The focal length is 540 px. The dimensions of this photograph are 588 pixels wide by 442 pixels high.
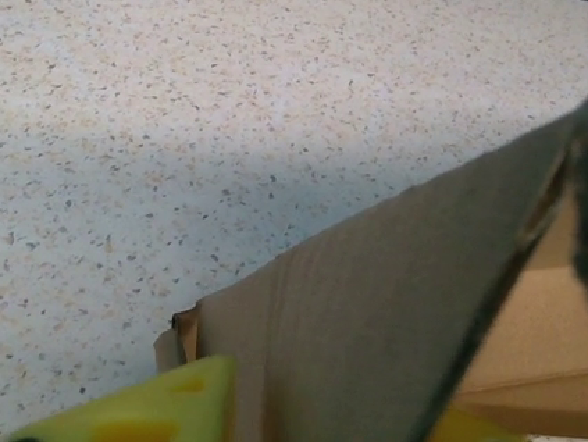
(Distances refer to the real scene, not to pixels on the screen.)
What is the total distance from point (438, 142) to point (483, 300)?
11.26 inches

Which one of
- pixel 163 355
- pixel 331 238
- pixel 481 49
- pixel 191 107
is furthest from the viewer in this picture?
pixel 481 49

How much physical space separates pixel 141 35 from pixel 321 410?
11.81 inches

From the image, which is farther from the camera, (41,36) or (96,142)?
(41,36)

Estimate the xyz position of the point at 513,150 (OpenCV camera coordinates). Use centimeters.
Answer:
(2.2, -0.7, 5.7)

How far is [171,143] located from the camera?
0.27 metres

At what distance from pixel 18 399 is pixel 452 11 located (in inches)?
15.77

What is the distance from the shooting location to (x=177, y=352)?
0.639 ft

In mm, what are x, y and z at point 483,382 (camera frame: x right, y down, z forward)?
(75, 65, 227)

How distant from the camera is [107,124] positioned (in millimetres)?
269

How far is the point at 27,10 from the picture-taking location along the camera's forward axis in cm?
30.7

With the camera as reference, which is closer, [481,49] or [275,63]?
[275,63]

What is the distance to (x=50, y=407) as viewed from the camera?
0.18m

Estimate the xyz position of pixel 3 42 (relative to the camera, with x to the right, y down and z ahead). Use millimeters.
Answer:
(-163, -100, 286)

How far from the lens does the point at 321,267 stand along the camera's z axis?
0.09 meters

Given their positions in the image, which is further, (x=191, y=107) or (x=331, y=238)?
(x=191, y=107)

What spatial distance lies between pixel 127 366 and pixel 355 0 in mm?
319

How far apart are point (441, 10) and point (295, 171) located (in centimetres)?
23.2

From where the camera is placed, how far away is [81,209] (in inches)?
9.27

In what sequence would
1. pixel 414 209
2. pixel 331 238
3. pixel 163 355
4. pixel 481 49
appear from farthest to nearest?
pixel 481 49, pixel 163 355, pixel 331 238, pixel 414 209

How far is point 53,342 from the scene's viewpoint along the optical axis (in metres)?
0.20

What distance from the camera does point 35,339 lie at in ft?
0.65

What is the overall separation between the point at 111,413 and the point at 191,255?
6.56 inches
